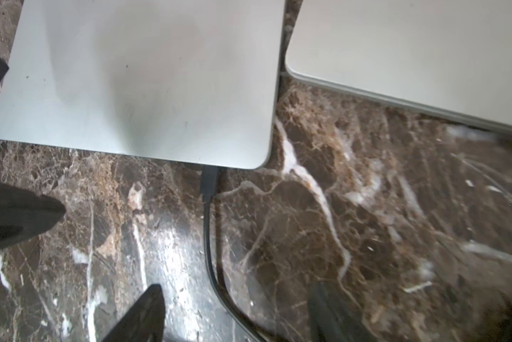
For the TCP to aim directly at the silver laptop at <145, 59>, the required in-plane correction is 6.1 centimetres to the left and 7.2 centimetres up.
The along-axis distance from the fingertips to the silver laptop at <145, 59> works out to 10.3 centimetres.
